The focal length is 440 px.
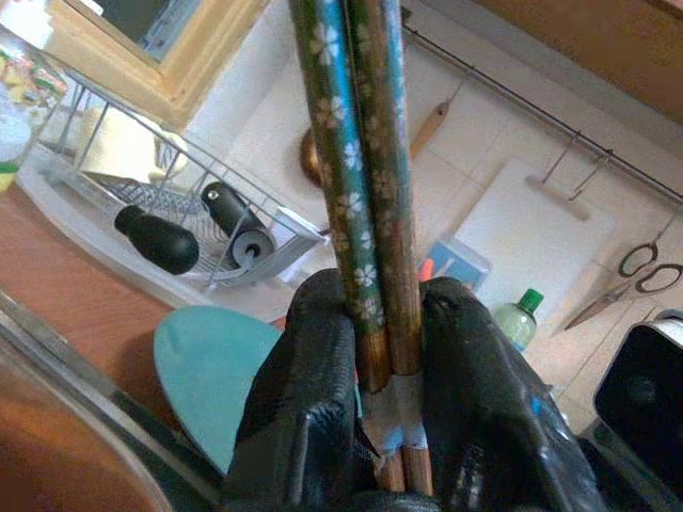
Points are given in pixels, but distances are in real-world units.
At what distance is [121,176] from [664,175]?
0.904m

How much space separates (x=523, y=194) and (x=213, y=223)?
57.3 cm

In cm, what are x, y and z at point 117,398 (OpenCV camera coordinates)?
(-12.4, 7.6, 23.4)

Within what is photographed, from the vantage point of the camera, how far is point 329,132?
64mm

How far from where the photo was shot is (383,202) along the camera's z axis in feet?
0.223

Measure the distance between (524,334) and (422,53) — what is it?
568mm

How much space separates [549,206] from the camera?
0.823 m

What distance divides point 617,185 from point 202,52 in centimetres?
77.3

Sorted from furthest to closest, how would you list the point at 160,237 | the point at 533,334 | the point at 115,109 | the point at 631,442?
the point at 533,334 > the point at 115,109 > the point at 160,237 > the point at 631,442

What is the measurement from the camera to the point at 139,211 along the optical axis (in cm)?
40.1

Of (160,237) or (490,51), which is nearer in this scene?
(160,237)

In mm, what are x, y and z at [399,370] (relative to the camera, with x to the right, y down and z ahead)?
(10, 21, 82)

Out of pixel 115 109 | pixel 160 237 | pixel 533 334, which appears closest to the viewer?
pixel 160 237

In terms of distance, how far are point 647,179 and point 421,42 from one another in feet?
1.633

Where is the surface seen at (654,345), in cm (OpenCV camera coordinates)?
(9.4, 2.6, 13.0)

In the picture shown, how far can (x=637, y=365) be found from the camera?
13.2 centimetres

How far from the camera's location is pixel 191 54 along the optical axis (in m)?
0.673

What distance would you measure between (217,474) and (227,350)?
0.124 m

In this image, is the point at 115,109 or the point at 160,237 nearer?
the point at 160,237

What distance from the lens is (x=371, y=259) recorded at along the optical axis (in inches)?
2.85

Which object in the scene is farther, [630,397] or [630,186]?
[630,186]

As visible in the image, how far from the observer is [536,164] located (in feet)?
2.702

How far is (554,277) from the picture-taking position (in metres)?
0.826
